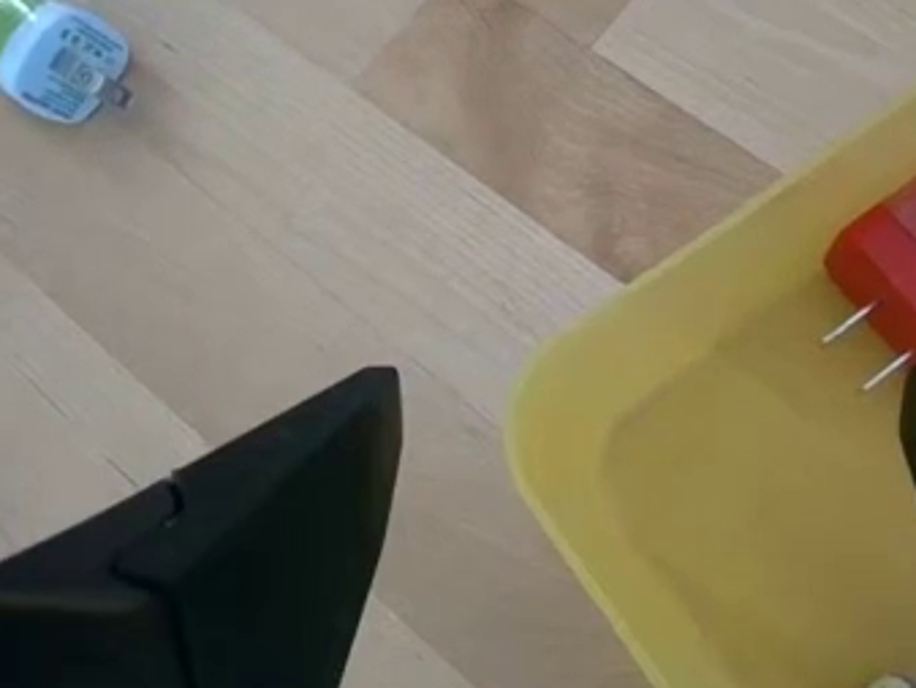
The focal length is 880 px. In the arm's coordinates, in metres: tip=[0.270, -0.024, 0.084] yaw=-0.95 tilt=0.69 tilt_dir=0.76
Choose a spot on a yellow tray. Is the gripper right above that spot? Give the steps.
Yellow tray: at (721, 422)
Going straight down, the gripper lands at: (678, 475)
Gap right in the image ≈ 0.011 m
Gap up in the image ≈ 0.012 m
Image right, in the arm's axes = (cos(yaw), sin(yaw)) = (cos(-0.95), sin(-0.95)) = (0.582, -0.813)
Image up, in the arm's axes = (-sin(yaw), cos(yaw)) = (0.813, 0.582)
Move = gap right * image right + gap up * image up = 0.011 * (0.582, -0.813) + 0.012 * (0.813, 0.582) = (0.016, -0.002) m
Target = tip + move = (0.270, -0.024) + (0.016, -0.002) = (0.286, -0.026) m
Length of the move = sqrt(0.016^2 + (-0.002)^2) = 0.016 m
Lined up (within 0.02 m)? 0.016 < 0.02, so yes
